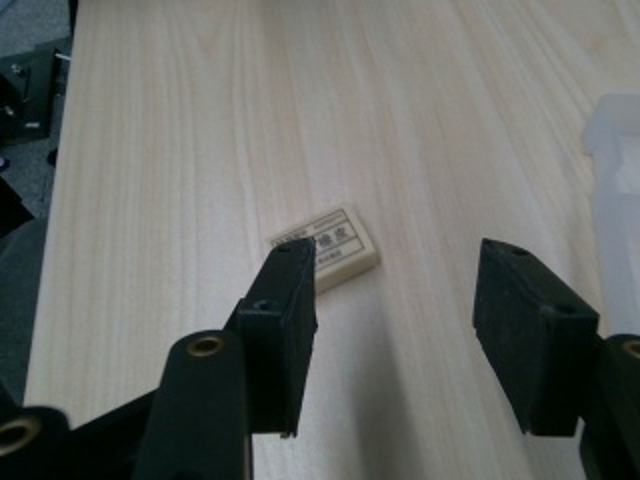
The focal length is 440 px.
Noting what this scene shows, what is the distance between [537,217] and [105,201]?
0.170 meters

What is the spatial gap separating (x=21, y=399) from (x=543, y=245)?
26.8 cm

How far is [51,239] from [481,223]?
0.167 m

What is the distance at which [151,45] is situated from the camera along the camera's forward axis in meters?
0.222

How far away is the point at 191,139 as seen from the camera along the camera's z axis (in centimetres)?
19.2

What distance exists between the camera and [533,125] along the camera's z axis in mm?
171

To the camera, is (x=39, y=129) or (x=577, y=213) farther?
(x=39, y=129)

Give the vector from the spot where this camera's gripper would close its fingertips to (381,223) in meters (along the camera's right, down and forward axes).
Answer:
(0.005, -0.013, 0.050)

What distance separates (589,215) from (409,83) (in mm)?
92

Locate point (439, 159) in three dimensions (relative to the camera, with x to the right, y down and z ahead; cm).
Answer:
(4.8, -3.2, 17.0)

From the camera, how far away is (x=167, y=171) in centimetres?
18.7

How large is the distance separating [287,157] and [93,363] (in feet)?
0.339

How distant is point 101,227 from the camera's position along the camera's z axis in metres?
0.179

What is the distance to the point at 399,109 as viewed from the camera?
0.183 m

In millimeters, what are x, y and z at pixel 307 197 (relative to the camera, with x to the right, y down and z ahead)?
(-5, -17, 172)

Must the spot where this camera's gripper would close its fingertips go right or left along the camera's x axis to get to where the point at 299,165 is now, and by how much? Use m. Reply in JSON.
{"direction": "left", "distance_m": 0.026}

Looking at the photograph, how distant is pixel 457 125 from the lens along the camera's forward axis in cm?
17.6

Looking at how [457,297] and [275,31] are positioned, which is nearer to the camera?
[457,297]

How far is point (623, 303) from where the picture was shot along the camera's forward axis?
0.447 ft

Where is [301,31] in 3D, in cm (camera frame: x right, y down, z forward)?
(-0.9, -10.2, 21.2)

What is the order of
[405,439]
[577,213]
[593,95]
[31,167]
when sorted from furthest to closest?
[31,167] → [593,95] → [577,213] → [405,439]

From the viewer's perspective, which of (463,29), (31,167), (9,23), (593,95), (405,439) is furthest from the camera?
(9,23)

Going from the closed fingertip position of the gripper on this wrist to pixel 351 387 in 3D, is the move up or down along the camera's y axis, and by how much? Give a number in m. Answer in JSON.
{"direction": "down", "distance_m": 0.041}

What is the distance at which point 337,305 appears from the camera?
15.1cm

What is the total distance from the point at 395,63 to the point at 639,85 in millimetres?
104

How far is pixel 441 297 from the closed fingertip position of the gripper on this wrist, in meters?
0.045

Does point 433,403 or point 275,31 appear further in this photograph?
point 275,31
